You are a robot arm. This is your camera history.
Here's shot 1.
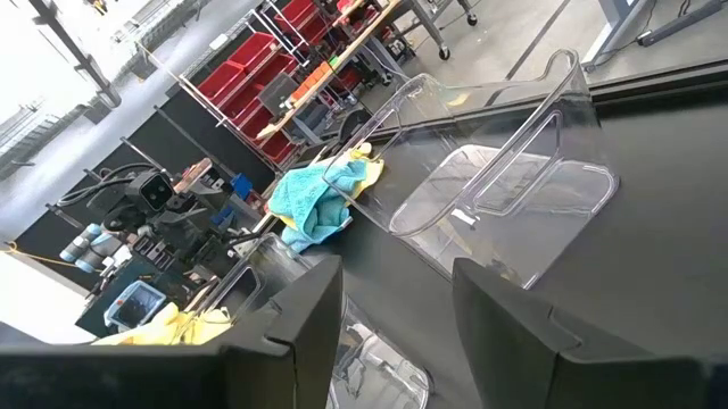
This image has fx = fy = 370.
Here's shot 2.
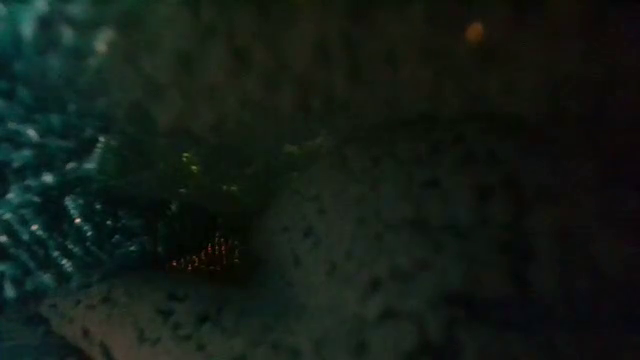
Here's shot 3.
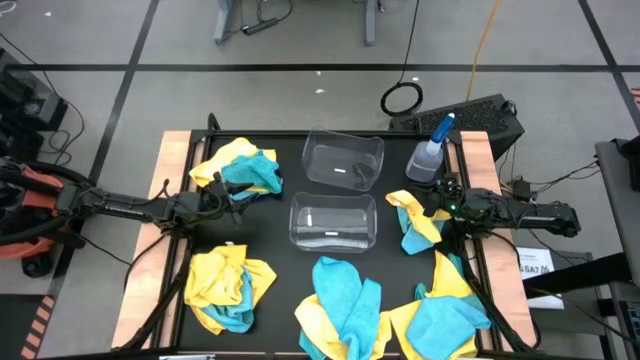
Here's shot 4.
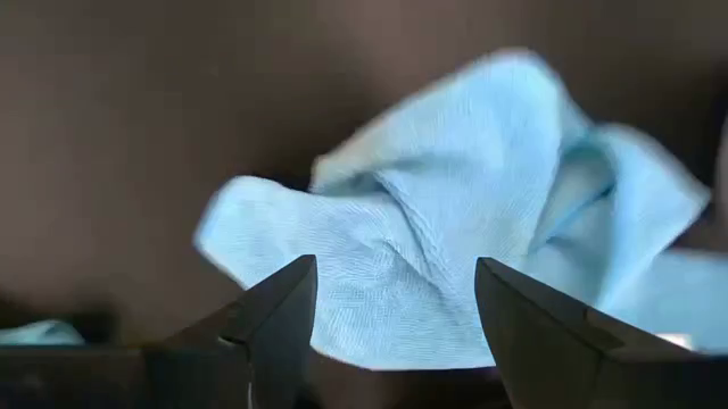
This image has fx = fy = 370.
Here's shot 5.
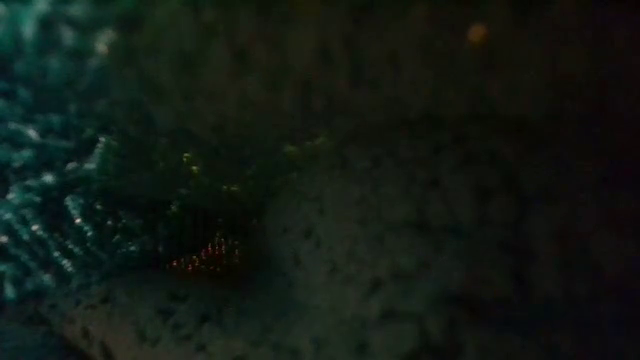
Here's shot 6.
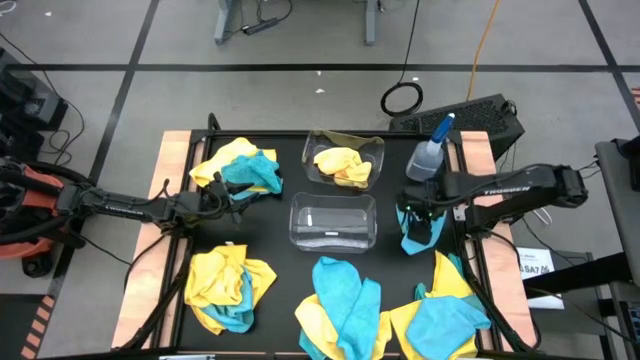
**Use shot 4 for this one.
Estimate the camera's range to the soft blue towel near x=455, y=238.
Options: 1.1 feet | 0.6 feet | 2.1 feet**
0.6 feet

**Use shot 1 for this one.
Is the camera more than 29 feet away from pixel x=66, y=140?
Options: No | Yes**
No

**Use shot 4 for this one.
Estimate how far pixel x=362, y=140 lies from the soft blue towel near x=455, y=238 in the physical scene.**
0.2 feet

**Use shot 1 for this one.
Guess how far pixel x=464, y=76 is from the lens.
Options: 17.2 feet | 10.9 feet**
10.9 feet

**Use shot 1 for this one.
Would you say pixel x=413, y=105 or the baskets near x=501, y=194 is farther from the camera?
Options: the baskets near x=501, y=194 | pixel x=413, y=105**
pixel x=413, y=105

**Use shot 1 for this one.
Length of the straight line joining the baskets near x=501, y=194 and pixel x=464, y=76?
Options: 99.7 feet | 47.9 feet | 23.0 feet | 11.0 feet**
11.0 feet

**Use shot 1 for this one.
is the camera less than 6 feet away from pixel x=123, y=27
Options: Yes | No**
No

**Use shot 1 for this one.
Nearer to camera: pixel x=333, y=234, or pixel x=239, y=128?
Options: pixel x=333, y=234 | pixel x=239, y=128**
pixel x=333, y=234

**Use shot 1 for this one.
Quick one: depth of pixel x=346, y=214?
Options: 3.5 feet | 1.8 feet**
1.8 feet

